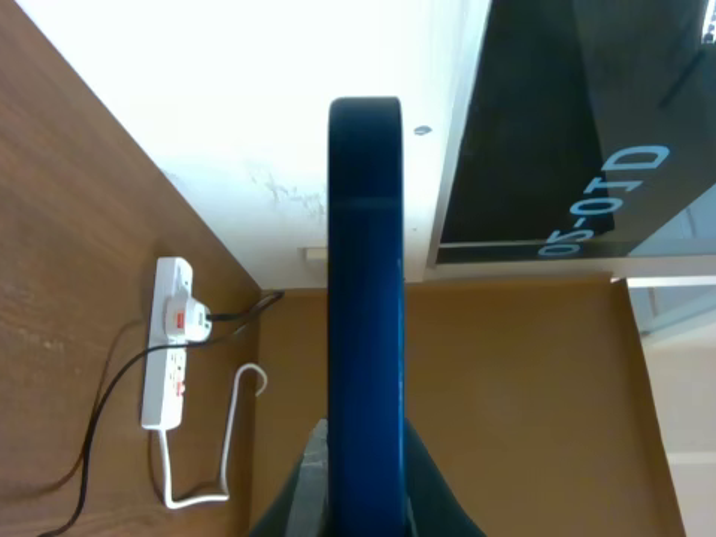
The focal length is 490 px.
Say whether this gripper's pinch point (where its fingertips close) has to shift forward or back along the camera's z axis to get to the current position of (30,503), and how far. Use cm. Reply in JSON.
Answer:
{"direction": "forward", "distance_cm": 28.8}

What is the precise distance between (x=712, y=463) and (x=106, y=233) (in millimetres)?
2414

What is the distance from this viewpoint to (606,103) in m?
0.570

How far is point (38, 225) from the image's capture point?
40.2cm

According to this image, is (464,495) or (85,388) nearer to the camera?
(85,388)

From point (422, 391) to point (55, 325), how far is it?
0.700 metres

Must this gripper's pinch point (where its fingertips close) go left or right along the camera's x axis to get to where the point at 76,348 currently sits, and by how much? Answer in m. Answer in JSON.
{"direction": "left", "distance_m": 0.257}

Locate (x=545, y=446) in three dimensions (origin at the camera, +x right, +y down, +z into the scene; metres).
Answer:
(0.356, 0.339, 0.908)

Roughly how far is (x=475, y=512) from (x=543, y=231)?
21.14 inches

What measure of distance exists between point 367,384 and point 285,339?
1013mm

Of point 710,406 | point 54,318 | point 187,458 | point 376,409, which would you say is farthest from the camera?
point 710,406

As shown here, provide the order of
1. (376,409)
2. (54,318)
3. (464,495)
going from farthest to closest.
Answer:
(464,495)
(54,318)
(376,409)

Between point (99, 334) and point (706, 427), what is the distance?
7.636 feet

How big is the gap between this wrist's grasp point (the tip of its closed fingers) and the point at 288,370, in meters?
0.965

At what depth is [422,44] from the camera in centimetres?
43.9

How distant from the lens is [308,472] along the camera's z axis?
7.1 cm

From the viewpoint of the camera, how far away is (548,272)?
104.6cm

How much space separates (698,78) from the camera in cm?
53.5

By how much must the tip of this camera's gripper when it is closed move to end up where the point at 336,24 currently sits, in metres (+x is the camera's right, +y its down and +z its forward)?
(-0.020, -0.243, 0.320)

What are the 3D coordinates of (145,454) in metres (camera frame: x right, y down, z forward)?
(-0.243, 0.213, 0.558)

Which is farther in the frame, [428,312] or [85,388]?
[428,312]

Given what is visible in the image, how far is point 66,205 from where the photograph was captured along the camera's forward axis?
438mm

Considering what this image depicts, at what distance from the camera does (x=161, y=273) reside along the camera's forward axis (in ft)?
1.975

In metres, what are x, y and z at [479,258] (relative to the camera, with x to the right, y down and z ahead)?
(0.262, -0.021, 1.041)

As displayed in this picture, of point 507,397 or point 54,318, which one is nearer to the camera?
point 54,318

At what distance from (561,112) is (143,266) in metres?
0.532

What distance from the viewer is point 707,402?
6.469 feet
